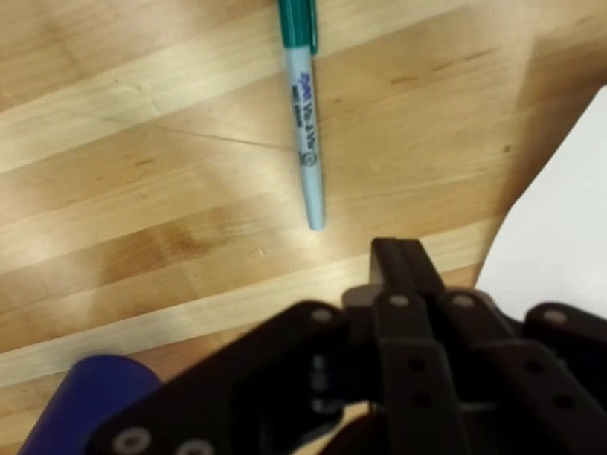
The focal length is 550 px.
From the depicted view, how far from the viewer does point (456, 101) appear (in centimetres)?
24.1

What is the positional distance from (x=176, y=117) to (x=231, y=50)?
4.1 cm

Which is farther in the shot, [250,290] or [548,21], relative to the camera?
[250,290]

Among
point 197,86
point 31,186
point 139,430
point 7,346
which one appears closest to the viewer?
point 139,430

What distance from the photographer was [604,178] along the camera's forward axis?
0.847 ft

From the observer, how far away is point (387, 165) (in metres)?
0.260

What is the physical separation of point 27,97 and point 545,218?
252 mm

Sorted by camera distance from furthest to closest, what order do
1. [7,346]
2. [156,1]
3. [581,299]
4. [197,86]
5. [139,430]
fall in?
1. [7,346]
2. [581,299]
3. [197,86]
4. [156,1]
5. [139,430]

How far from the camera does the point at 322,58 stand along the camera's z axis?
0.231 metres

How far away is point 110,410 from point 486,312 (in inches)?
9.42

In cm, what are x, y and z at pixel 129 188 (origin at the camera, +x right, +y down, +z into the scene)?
(-8.6, -1.9, 26.8)

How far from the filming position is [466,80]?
0.236m

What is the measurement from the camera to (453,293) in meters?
0.130

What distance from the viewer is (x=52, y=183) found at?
0.267 meters

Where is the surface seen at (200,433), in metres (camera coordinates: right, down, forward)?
(-0.016, 0.032, 0.086)

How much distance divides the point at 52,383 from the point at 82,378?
46mm

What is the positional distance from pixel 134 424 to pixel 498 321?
0.078 metres

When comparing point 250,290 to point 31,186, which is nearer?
point 31,186

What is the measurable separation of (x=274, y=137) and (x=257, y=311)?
0.110 meters

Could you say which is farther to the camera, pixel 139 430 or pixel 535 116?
pixel 535 116

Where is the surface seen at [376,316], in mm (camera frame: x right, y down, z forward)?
(16, 20, 121)

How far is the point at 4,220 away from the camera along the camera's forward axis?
0.280m

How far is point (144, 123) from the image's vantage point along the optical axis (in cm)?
24.9
